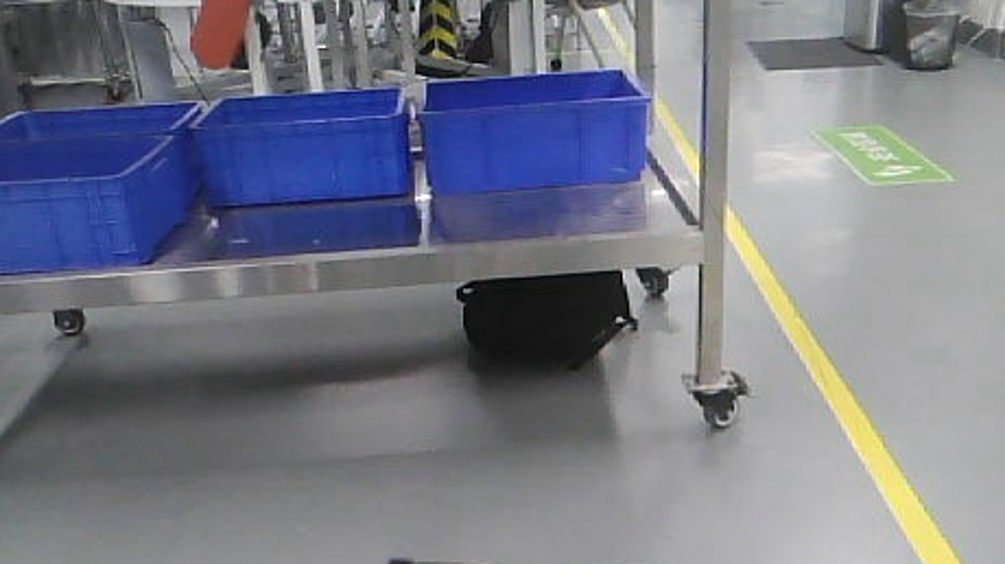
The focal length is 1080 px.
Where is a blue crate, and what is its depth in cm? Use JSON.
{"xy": [545, 130], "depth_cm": 209.5}
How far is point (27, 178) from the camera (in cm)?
211.3
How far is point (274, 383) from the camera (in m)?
2.251
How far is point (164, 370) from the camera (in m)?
2.336
